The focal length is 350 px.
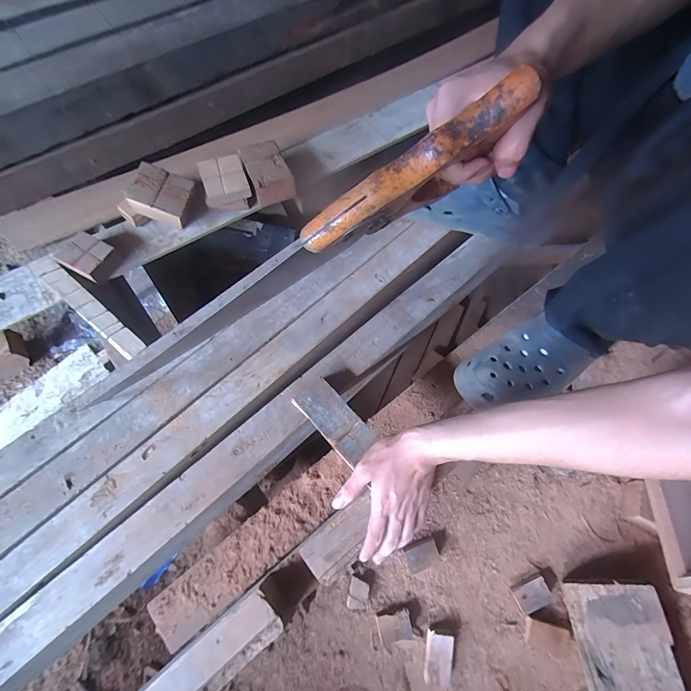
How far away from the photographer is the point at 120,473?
422 millimetres

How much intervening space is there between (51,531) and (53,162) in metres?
0.723

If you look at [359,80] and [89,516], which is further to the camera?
[359,80]

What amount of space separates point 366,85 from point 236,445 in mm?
1068

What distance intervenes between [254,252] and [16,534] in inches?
28.04

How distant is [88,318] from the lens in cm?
62.1

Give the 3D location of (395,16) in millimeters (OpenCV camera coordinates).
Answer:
(139, -918, 976)

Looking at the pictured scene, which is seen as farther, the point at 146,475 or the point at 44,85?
the point at 44,85

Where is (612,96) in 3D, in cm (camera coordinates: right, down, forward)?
(27.7, -25.8, 36.3)

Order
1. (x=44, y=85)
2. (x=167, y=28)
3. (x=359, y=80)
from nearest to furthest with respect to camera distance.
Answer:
1. (x=44, y=85)
2. (x=167, y=28)
3. (x=359, y=80)

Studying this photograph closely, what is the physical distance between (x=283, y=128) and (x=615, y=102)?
80.7cm

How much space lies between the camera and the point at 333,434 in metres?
0.426

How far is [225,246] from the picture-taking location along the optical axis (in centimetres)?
88.3

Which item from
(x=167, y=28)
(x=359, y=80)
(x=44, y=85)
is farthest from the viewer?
(x=359, y=80)

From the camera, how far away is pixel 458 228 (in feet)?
1.867

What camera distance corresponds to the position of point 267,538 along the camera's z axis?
486 mm

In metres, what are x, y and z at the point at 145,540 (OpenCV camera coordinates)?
(-0.226, 0.221, 0.396)

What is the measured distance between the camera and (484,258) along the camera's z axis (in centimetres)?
55.8

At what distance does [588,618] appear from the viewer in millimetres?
668

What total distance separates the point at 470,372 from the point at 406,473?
0.490ft

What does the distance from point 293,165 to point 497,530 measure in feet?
3.085

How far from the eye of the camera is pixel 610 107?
1.204 feet

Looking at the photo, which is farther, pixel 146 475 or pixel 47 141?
pixel 47 141
